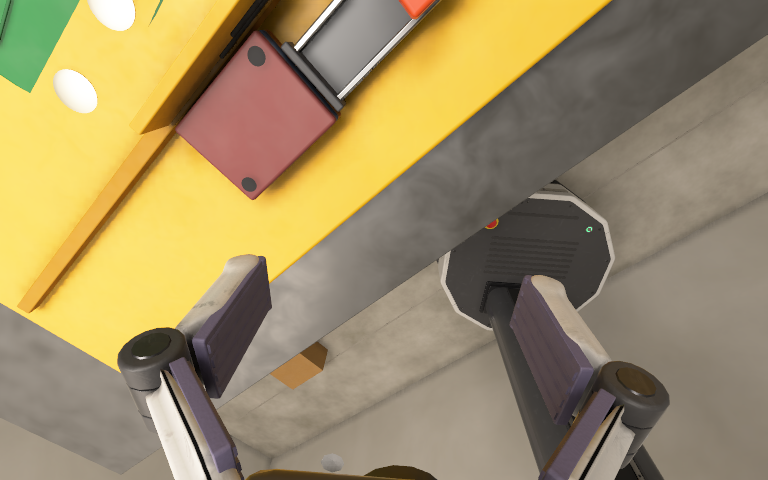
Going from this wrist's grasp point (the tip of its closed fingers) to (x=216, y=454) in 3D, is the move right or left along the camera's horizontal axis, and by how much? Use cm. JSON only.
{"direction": "left", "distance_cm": 3.6}

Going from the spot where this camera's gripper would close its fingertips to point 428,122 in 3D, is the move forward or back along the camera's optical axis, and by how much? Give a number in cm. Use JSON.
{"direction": "forward", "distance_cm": 21.8}

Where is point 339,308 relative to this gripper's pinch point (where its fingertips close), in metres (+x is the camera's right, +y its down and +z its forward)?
(-0.067, 0.079, 0.360)

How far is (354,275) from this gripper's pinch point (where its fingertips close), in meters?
0.33

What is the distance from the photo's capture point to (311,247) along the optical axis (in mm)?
434

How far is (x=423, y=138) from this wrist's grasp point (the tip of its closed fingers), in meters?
0.26

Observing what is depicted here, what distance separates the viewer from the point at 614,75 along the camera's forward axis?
336 mm

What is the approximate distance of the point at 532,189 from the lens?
39.5 centimetres

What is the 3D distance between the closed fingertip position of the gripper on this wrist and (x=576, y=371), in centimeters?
6.7

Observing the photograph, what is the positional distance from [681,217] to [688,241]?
0.10 meters

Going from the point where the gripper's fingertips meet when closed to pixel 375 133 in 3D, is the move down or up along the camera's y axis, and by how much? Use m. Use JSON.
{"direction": "up", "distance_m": 0.132}

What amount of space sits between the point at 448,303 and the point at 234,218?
127.1 cm

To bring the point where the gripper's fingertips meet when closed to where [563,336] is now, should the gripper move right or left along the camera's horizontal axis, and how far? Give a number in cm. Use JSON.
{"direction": "right", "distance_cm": 4.9}

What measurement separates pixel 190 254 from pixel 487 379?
1415mm

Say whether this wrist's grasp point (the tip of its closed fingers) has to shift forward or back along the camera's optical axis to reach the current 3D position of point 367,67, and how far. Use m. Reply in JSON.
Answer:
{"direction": "forward", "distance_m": 0.176}

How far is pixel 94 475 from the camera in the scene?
156.6 cm

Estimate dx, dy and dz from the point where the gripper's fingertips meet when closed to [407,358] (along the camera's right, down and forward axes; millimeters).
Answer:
(116, 579, 1602)

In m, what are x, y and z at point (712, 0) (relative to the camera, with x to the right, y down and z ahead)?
(0.290, -0.212, 0.304)

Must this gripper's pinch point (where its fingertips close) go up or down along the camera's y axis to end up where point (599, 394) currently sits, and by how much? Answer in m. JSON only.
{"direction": "down", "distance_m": 0.018}

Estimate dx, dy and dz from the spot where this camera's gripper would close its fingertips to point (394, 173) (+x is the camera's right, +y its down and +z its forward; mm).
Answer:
(8, -93, 246)
